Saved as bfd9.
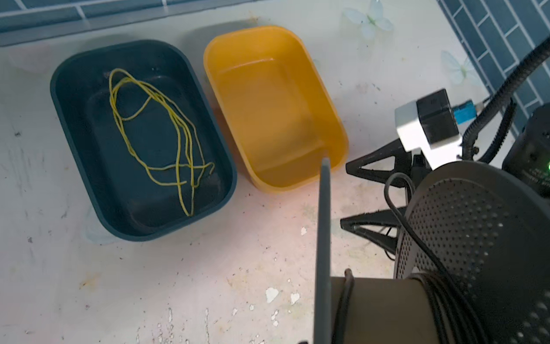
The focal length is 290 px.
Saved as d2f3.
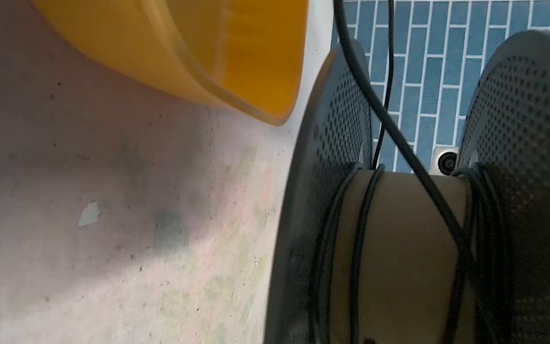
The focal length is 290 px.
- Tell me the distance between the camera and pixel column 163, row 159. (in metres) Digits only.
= 0.198
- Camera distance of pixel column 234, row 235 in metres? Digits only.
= 0.298
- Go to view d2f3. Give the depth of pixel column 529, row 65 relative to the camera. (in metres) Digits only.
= 0.080
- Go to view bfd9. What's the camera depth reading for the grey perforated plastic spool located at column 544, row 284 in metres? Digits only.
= 0.068
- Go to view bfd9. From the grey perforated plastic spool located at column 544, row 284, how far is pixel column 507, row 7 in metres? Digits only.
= 0.778
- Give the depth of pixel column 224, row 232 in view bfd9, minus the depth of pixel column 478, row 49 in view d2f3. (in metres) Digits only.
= -0.153
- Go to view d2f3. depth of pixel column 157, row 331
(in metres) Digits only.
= 0.207
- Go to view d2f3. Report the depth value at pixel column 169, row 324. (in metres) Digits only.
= 0.218
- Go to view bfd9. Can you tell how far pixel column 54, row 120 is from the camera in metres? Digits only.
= 0.458
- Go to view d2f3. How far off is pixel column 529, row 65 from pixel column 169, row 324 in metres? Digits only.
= 0.243
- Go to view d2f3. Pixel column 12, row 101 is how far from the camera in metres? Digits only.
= 0.124
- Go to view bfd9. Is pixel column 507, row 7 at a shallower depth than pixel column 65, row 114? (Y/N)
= N.
